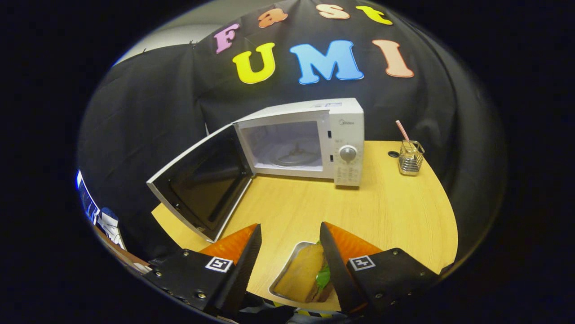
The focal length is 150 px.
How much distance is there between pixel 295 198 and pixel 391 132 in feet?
2.08

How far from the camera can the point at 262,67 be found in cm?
64.3

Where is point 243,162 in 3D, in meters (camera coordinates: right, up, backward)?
(-0.172, 0.022, -0.505)

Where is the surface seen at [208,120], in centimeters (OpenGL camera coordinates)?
(-65.7, 42.9, -98.0)

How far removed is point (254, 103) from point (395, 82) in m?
0.81

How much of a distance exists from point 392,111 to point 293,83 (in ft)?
1.78

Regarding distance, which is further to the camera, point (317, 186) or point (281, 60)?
point (281, 60)

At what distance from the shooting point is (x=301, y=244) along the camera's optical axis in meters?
0.27

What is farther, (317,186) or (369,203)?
(317,186)

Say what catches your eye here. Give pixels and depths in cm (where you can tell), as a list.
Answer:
- sandwich (305, 272)
- microwave (346, 135): 30.7 cm
- metal tray (298, 248): 26.2 cm
- wire holder (411, 158)

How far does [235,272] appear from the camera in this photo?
60mm

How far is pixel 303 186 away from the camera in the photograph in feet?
1.47

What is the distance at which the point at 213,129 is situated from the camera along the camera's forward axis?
3.322 feet

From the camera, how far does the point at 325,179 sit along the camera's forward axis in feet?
1.50

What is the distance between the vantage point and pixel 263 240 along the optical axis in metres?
0.31

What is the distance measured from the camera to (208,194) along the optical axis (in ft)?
1.05

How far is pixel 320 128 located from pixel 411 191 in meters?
0.34
